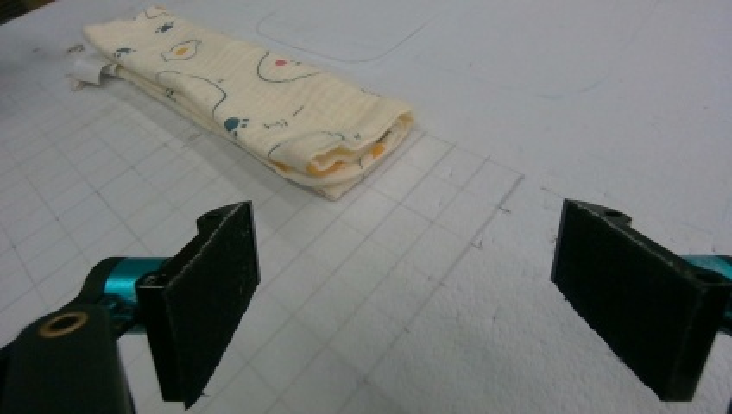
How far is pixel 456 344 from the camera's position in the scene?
13.6 centimetres

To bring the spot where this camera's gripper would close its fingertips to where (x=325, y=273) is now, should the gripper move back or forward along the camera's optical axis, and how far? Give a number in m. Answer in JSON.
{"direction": "forward", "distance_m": 0.051}

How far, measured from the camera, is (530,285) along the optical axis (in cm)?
14.6

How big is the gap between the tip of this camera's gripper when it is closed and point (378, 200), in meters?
0.073

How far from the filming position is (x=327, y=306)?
6.04 inches

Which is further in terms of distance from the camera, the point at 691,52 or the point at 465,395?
the point at 691,52

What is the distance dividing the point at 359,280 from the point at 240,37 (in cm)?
26.5

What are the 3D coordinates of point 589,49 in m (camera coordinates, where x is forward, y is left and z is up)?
(0.237, -0.143, 0.100)

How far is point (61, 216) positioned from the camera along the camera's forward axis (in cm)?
21.4

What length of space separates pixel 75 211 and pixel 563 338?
25.5 cm

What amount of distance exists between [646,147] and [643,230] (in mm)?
52

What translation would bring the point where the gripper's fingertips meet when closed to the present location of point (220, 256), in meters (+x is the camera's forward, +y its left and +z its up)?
(-0.030, 0.041, -0.004)

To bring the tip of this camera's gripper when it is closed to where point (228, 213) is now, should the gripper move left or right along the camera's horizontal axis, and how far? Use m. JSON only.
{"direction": "left", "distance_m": 0.042}

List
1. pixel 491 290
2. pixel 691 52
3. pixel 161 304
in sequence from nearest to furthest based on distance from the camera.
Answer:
1. pixel 161 304
2. pixel 491 290
3. pixel 691 52

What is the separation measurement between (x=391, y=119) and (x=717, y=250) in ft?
0.474

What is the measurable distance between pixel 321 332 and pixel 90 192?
0.575 ft

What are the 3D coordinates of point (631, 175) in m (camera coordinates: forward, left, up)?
(0.172, -0.122, 0.014)

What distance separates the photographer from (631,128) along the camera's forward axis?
0.190 metres

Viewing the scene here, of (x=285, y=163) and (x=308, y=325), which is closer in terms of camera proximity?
(x=308, y=325)

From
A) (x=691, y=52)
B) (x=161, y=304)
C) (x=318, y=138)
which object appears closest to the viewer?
(x=161, y=304)

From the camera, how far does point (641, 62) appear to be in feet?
0.726

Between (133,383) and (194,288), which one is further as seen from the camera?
(133,383)

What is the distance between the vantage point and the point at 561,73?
0.226 metres

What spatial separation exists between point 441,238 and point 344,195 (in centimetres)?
5.4

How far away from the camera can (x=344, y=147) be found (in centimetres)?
17.5

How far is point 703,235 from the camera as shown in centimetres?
14.8

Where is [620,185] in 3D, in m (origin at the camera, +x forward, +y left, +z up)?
(0.169, -0.116, 0.010)
